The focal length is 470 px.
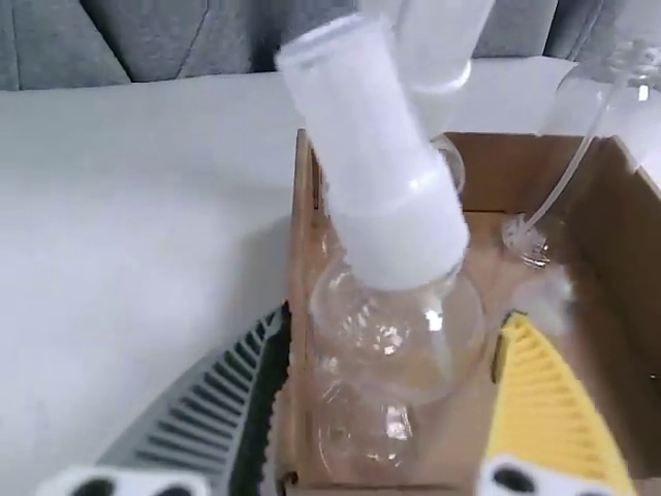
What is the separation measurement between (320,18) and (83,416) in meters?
0.304

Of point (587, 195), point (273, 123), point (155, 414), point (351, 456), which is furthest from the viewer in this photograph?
point (273, 123)

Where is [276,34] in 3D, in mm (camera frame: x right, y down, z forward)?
(-43, -166, 361)

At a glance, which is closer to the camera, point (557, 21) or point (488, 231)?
point (488, 231)

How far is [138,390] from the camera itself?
0.201m

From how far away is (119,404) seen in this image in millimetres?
195

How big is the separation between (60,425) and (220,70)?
0.297 meters

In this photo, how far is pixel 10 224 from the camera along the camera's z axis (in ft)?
0.913

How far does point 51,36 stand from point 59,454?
0.296 m

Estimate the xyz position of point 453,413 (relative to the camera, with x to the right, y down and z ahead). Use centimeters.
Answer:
(5.1, 6.9, 19.7)

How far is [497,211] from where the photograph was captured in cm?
28.1

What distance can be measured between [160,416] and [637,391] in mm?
202

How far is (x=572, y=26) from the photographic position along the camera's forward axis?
0.394 meters

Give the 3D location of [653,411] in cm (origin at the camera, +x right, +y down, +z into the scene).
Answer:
(13.5, 6.8, 19.5)

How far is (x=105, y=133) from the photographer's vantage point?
0.347 meters

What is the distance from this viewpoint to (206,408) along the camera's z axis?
93 mm

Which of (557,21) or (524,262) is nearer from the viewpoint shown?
(524,262)

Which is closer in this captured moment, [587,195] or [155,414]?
[155,414]

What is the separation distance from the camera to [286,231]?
0.894ft

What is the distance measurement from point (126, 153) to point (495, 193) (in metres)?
0.250

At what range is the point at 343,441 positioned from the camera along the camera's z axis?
189 mm

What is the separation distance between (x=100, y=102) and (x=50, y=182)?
0.324ft

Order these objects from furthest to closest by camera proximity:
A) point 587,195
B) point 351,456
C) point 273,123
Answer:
point 273,123
point 587,195
point 351,456
